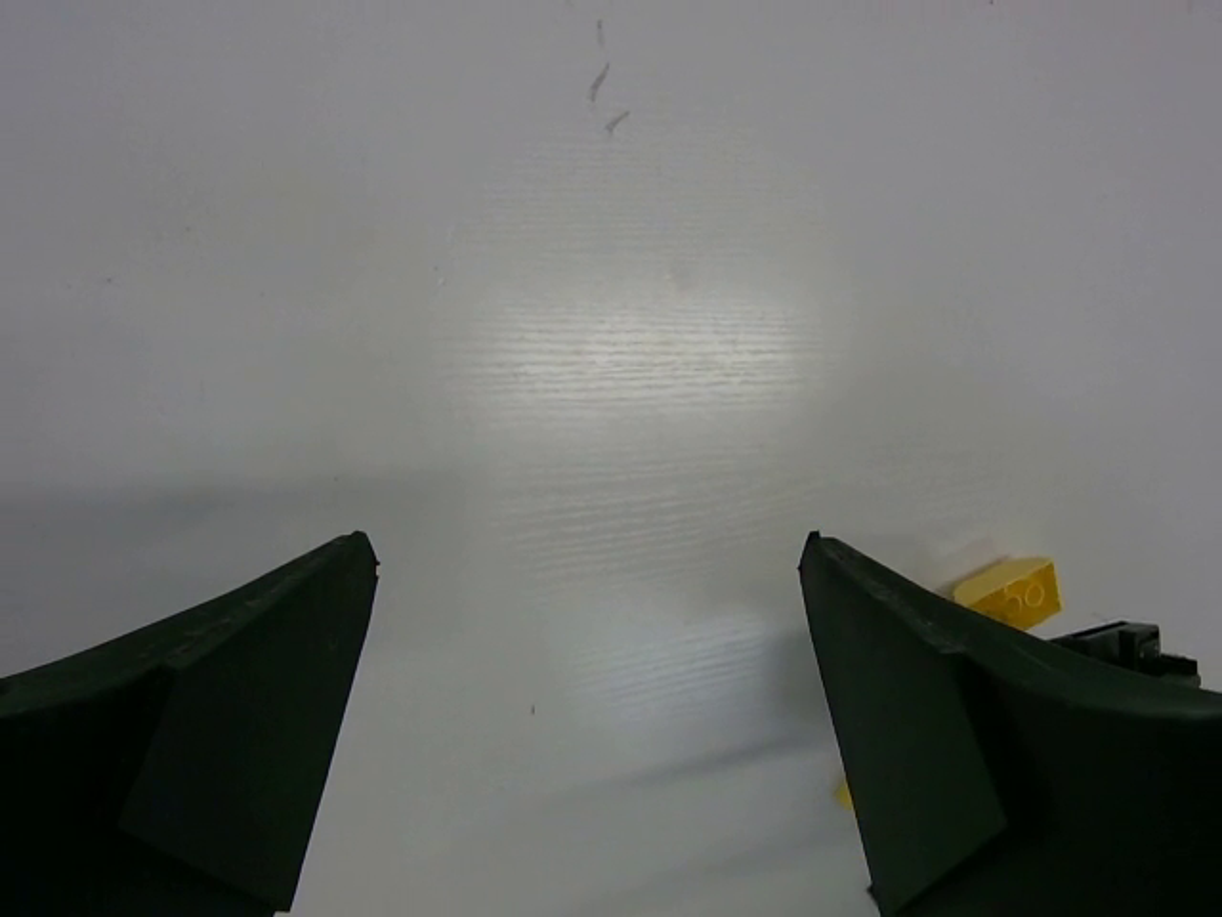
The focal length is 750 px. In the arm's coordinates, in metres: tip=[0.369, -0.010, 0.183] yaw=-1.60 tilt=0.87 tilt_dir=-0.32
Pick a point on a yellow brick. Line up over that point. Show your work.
Yellow brick: pixel (1016, 593)
Where the gripper would land: (469, 487)
Gap right in the image ≈ 0.287 m
Gap up in the image ≈ -0.067 m
Image right, in the arm's axes = (cos(yaw), sin(yaw)) = (cos(-1.60), sin(-1.60)) = (-0.029, -1.000)
Image up, in the arm's axes = (-sin(yaw), cos(yaw)) = (1.000, -0.029)
Move = gap right · image right + gap up · image up = 0.287 · (-0.029, -1.000) + (-0.067) · (1.000, -0.029) = (-0.075, -0.285) m
New position = tip + move = (0.369, -0.010) + (-0.075, -0.285) = (0.294, -0.295) m
Length of the move = √((-0.075)² + (-0.285)²) = 0.295 m
Lined up before moving (within 0.02 m)? 0.295 ≥ 0.02, so no
